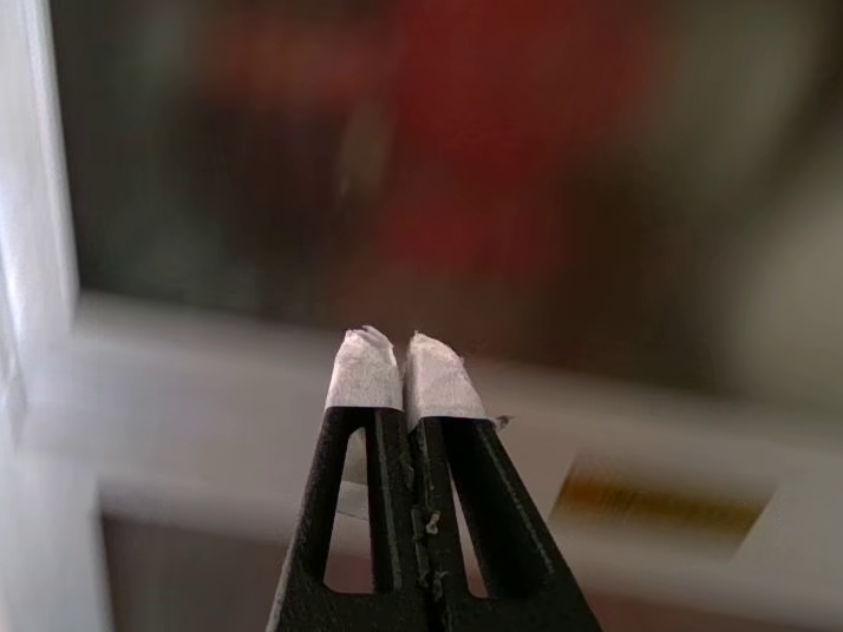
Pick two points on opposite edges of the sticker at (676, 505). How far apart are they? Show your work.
Physical size ≈ 9.7 cm
Opposite edges: (560, 489), (759, 517)
Size in the image = sqrt((759 - 560)^2 + (517 - 489)^2) = 201 px
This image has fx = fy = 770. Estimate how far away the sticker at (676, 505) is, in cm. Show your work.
Distance = focal length * physical size / size in the image = 770 * 9.7 / 201 = 37.2 cm
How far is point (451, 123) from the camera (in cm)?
28.2
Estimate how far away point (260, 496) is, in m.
0.392
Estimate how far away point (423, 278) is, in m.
0.318
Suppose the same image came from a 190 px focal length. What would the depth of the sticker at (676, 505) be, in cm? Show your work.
Distance = focal length * physical size / size in the image = 190 * 9.7 / 201 = 9.2 cm
